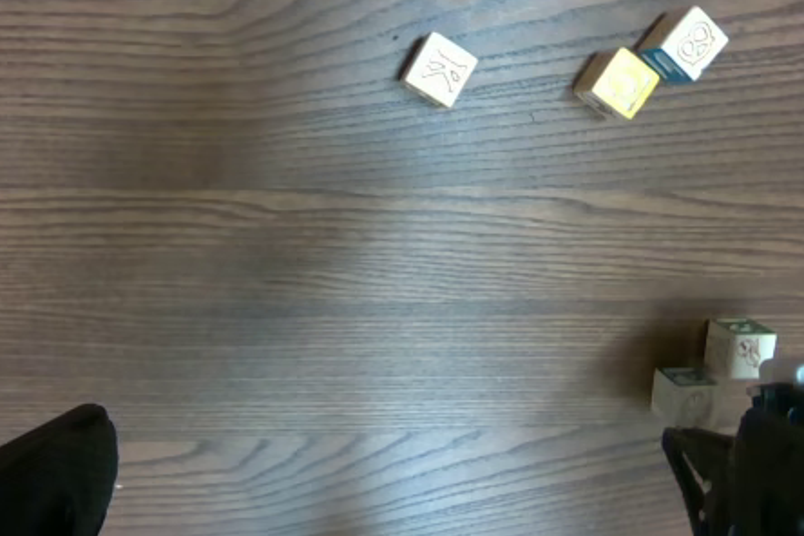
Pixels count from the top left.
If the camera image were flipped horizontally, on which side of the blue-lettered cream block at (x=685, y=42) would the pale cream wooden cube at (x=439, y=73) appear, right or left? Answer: right
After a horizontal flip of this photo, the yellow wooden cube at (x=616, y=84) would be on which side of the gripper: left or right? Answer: left
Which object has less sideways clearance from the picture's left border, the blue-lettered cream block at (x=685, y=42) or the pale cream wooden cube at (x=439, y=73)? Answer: the pale cream wooden cube
